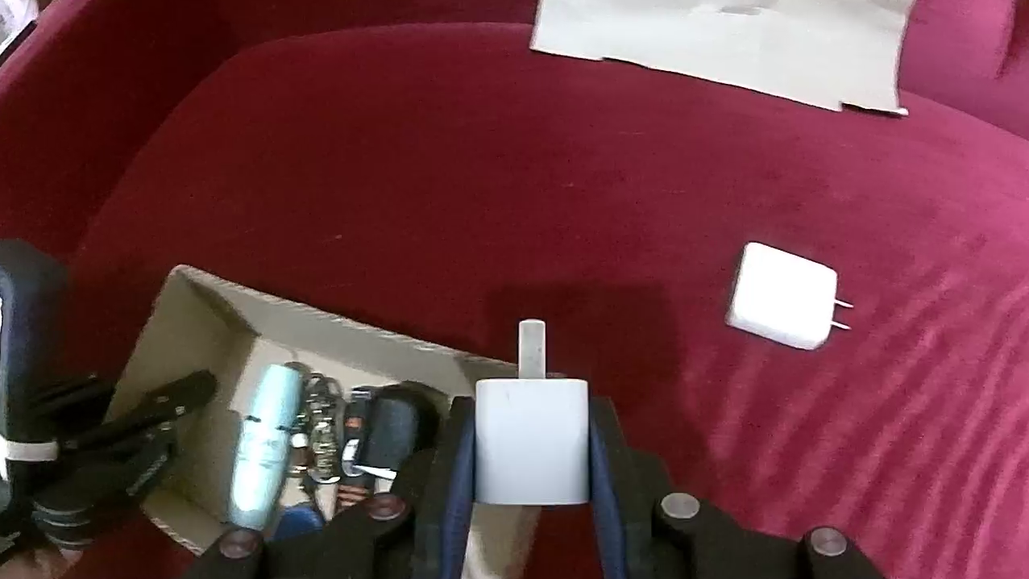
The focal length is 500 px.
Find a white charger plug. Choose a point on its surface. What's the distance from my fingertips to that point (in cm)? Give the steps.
Where the fingertips would meet: at (539, 418), depth ≈ 12.9 cm
White charger plug: at (534, 443), depth ≈ 10.9 cm
Forward = object depth - fingertip depth = 10.9 - 12.9 = -2.0 cm
Right of the fingertips ≈ -0.1 cm
Down from the fingertips ≈ 0.0 cm
Straight-line distance = sqrt(forward^2 + right^2 + down^2) = sqrt((-2.0)^2 + (-0.1)^2 + 0.0^2) = 2.0 cm
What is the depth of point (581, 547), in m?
0.205
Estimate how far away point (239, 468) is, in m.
0.203
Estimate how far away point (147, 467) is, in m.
0.151
